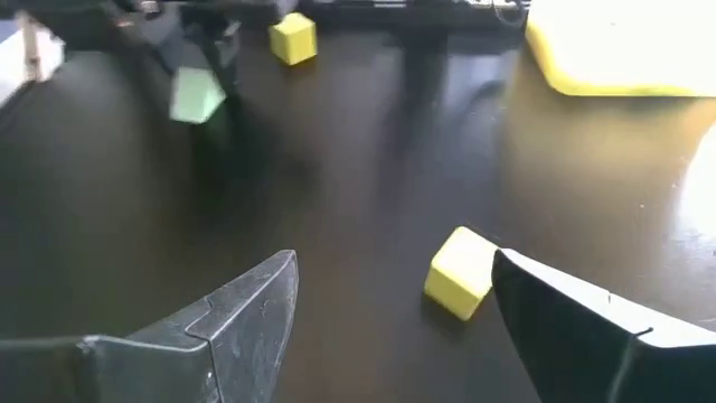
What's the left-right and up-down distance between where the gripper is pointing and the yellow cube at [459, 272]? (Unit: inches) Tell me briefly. About 1.4in to the right and 1.4in down.
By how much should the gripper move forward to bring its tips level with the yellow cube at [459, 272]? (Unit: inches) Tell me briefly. 2.2in more.
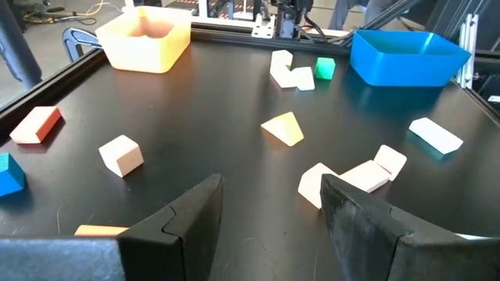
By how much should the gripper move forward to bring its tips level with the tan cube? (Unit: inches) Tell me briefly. 6.2in more.
